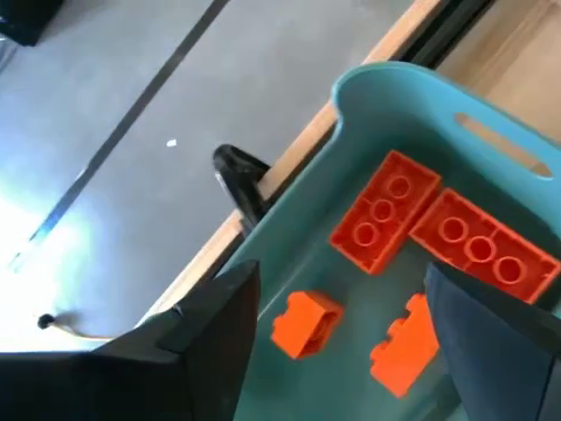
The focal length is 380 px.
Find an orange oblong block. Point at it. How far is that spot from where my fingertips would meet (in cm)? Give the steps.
Where the fingertips would meet: pixel (351, 280), depth ≈ 11.0 cm
Orange oblong block: pixel (368, 235), depth ≈ 21.6 cm
Ahead = object depth − fingertip depth = 21.6 − 11.0 = 10.6 cm
Right of the fingertips ≈ 2.0 cm
Down from the fingertips ≈ -0.7 cm
Distance = √(ahead² + right² + down²) = √(10.6² + 2.0² + (-0.7)²) = 10.8 cm
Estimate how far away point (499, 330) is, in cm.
7.1
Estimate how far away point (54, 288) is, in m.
1.598
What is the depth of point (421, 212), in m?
0.208
